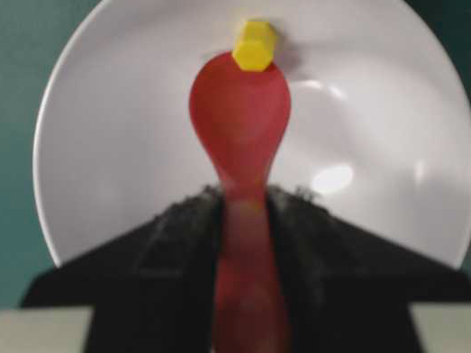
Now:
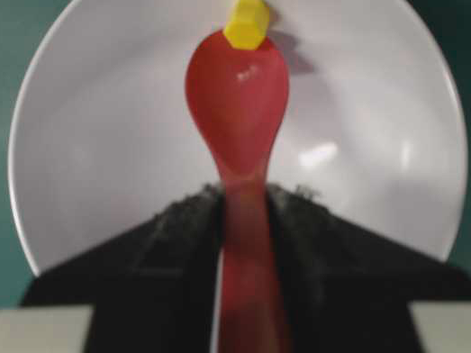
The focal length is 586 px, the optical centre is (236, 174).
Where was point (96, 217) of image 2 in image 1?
[119, 211]
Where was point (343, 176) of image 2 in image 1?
[363, 182]
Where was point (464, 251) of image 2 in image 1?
out of view
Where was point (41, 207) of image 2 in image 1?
[68, 203]
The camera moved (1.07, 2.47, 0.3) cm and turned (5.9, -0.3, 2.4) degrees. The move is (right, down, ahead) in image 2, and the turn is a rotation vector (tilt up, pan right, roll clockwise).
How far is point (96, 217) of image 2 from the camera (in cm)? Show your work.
In image 1: (119, 211)
Lens distortion: small
With the camera's turn undone = (119, 211) rotated by (-5.9, 0.3, -2.4) degrees = (124, 277)
Shift in y = 277 - 217 = 60 px
Pixels from centre = 277 - 174 = 103 px
Depth = (focal length * move down - pixels from centre * move ahead) / shift = (586 * 2.47 - 103 * 0.3) / 60 = (1447.42 - 30.9) / 60 = 1416.52 / 60 = 23.6 cm
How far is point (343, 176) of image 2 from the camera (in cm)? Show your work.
In image 1: (363, 182)
Lens distortion: small
With the camera's turn undone = (363, 182) rotated by (-5.9, 0.3, -2.4) degrees = (369, 237)
Shift in y = 237 - 176 = 61 px
Pixels from centre = 237 - 174 = 63 px
Depth = (focal length * move down - pixels from centre * move ahead) / shift = (586 * 2.47 - 63 * 0.3) / 61 = (1447.42 - 18.9) / 61 = 1428.52 / 61 = 23.4 cm
